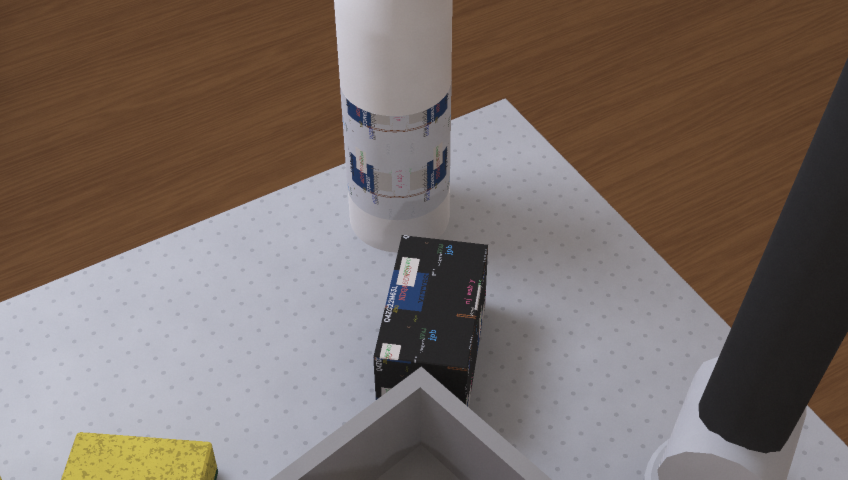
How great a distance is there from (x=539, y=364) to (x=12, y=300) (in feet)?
1.437

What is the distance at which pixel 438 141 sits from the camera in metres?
0.973

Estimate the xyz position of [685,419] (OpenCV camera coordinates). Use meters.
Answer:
(0.170, 0.117, 0.794)

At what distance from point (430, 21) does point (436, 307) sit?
210 mm

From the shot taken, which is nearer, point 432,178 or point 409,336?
point 409,336

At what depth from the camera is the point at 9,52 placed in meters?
2.263

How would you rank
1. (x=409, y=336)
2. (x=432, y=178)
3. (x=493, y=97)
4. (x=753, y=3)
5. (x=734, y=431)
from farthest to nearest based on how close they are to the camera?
(x=753, y=3) → (x=493, y=97) → (x=432, y=178) → (x=409, y=336) → (x=734, y=431)

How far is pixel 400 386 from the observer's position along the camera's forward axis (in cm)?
85.8

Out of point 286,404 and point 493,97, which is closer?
point 286,404

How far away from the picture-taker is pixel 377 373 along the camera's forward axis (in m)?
0.892

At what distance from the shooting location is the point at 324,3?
2361 mm

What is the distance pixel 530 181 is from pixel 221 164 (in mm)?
1049

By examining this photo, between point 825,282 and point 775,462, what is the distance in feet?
0.577

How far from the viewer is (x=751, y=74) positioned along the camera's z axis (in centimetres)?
220.8

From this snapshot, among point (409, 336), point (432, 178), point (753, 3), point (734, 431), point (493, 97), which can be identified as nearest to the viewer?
point (734, 431)

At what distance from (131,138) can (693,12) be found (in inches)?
42.45

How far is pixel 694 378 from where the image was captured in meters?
0.834

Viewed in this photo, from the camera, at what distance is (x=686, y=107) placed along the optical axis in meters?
2.148

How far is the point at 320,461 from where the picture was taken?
32.14 inches

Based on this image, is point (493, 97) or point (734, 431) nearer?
point (734, 431)

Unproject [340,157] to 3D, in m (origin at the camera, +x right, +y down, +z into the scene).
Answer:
(-0.141, -0.140, 2.065)

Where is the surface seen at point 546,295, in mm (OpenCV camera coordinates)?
(102, 46, 1013)

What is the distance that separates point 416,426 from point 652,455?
0.559 ft
